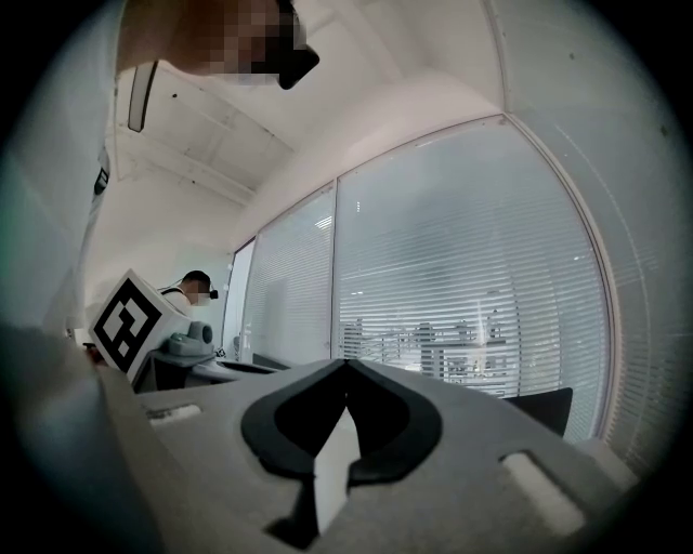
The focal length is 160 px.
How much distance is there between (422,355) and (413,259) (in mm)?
380

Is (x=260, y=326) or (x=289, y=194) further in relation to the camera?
(x=289, y=194)

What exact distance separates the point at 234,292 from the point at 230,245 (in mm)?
823

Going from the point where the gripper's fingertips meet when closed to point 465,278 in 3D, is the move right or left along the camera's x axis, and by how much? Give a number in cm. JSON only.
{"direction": "right", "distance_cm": 42.7}

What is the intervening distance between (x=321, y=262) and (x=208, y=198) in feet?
8.377

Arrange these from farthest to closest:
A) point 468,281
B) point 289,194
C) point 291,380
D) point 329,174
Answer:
point 289,194 > point 329,174 > point 468,281 > point 291,380

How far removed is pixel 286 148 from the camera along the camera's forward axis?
1.736 m

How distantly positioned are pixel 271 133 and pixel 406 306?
2.403 meters

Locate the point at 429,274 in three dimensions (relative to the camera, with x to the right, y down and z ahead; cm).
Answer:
(31.7, -1.0, 59.4)

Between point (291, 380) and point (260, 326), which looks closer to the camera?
point (291, 380)

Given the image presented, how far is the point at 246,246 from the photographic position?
1.906 m

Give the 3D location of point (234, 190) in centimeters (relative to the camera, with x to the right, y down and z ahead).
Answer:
(-181.3, -138.4, 214.2)

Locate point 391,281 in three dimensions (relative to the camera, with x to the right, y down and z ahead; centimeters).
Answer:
(18.8, 2.1, 68.1)

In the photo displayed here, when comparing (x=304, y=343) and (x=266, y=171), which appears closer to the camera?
(x=304, y=343)

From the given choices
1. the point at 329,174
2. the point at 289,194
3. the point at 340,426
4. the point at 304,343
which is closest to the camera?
the point at 340,426

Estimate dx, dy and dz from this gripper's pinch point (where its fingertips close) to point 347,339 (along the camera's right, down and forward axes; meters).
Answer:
(0.005, 0.242, 0.638)

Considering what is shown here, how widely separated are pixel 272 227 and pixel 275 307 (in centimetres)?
80.5

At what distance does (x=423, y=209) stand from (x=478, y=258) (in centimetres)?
31.1

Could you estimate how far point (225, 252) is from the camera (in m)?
2.073

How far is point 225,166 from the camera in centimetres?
175.5

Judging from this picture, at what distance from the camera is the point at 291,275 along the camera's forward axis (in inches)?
43.09

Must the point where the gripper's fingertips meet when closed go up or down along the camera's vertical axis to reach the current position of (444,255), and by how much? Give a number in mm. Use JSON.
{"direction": "up", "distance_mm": 134}

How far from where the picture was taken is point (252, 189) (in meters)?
2.198

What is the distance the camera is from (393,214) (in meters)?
0.740

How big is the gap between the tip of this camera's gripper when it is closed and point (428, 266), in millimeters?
599

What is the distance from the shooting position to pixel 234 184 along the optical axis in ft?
6.630

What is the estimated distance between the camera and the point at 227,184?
201.6cm
